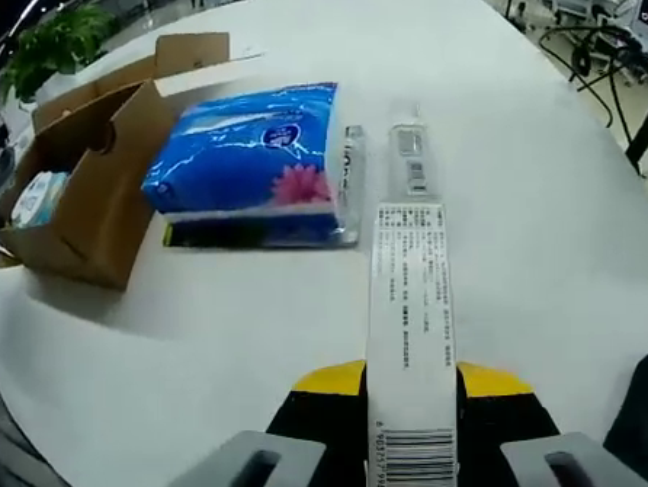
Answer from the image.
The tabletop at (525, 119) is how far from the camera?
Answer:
23.9cm.
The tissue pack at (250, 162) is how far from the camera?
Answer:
16.8cm.
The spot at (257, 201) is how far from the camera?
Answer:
18.2cm.
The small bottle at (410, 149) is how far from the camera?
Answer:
19.1cm.
